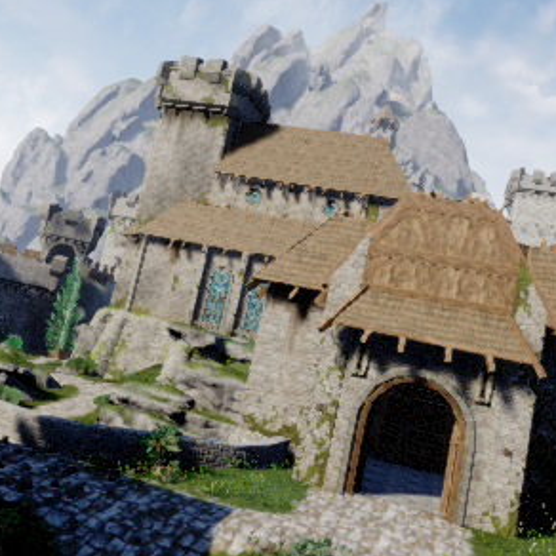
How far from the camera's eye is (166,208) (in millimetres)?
47408

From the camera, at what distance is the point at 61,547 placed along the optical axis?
39.0ft

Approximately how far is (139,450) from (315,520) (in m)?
5.41

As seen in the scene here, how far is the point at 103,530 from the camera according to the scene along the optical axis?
12.6 meters

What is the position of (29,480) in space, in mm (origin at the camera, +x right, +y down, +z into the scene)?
(-5278, 4268, 13422)

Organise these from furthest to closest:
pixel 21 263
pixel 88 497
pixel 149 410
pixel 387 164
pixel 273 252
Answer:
pixel 21 263 → pixel 387 164 → pixel 273 252 → pixel 149 410 → pixel 88 497

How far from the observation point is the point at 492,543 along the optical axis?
1624 centimetres

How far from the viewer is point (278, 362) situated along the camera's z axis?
73.1 feet

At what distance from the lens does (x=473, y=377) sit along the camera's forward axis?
17.8 m

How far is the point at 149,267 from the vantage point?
144ft

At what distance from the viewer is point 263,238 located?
42.3 m

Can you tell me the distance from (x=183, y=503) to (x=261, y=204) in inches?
1298

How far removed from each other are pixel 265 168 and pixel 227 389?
23.2 m

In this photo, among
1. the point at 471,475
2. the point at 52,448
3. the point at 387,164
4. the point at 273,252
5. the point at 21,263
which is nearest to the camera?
the point at 52,448

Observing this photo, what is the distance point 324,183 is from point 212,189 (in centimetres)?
881

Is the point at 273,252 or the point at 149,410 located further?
the point at 273,252

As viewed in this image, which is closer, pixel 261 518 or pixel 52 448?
pixel 261 518

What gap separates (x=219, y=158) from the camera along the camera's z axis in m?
46.9

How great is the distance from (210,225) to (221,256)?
2587 millimetres

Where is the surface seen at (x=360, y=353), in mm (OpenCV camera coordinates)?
(2521, 2220, 18580)

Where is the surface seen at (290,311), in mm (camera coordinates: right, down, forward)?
(470, 1154, 22439)

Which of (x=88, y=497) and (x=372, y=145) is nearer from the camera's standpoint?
(x=88, y=497)

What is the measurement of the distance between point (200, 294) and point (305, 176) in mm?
11687
